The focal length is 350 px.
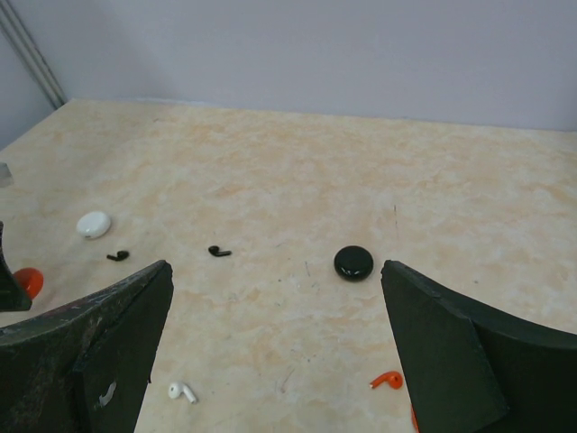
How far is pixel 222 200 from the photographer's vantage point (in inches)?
22.34

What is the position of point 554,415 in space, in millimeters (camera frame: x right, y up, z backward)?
(46, -33, -60)

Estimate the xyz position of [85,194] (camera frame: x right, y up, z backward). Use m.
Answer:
(-0.359, 0.044, -0.619)

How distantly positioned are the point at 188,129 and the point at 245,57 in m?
0.18

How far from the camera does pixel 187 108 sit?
0.79 m

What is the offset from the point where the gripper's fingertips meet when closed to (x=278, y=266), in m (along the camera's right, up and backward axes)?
(-0.010, -0.042, -0.317)

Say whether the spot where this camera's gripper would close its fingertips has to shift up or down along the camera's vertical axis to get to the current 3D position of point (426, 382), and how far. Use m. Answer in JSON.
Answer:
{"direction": "down", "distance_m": 0.029}

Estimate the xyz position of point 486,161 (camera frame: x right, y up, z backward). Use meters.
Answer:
(0.317, 0.092, -0.561)

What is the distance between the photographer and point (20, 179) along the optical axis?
2.206 ft

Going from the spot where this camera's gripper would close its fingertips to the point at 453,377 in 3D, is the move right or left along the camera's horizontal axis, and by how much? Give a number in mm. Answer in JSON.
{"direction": "right", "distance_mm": 46}

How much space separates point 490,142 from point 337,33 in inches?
12.55

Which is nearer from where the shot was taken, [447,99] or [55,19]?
[447,99]

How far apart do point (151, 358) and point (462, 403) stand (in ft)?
0.33

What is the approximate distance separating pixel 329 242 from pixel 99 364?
410 millimetres

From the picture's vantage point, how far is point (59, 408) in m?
0.07

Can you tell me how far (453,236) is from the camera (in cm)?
46.8

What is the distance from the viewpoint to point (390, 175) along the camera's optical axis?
564 millimetres

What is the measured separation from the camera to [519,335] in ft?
0.23

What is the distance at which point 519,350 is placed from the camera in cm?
6.5

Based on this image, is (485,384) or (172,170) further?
(172,170)

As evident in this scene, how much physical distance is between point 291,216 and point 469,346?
44.8 centimetres

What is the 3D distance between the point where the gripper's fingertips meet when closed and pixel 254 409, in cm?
26.3

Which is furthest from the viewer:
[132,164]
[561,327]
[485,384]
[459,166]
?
[132,164]

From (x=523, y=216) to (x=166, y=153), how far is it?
603 mm

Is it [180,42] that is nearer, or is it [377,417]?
[377,417]

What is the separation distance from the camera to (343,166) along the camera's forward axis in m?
0.59

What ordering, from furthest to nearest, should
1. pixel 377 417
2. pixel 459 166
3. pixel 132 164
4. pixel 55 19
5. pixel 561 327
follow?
pixel 55 19 > pixel 132 164 > pixel 459 166 > pixel 561 327 > pixel 377 417
